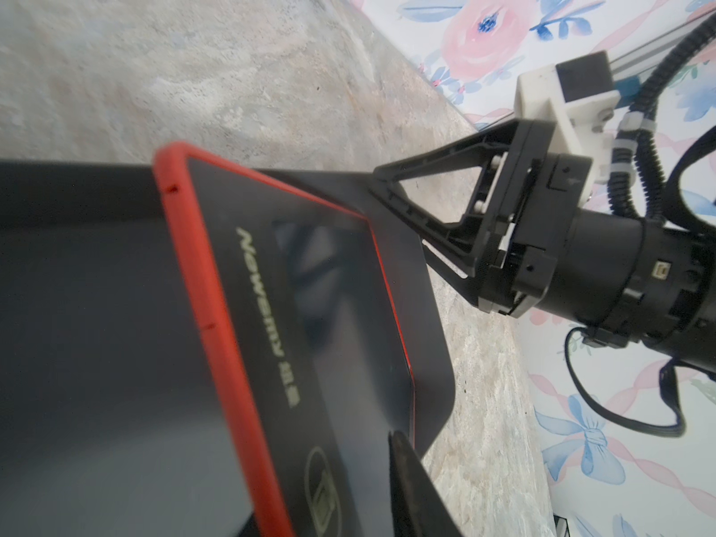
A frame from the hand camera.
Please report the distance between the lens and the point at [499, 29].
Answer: ~41.5 cm
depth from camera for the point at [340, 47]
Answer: ~28.8 cm
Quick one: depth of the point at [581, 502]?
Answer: ~54.1 cm
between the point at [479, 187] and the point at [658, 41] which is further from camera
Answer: the point at [658, 41]
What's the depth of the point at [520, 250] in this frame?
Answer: ~14.9 cm
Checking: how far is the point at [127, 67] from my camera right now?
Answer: ~14.7 cm
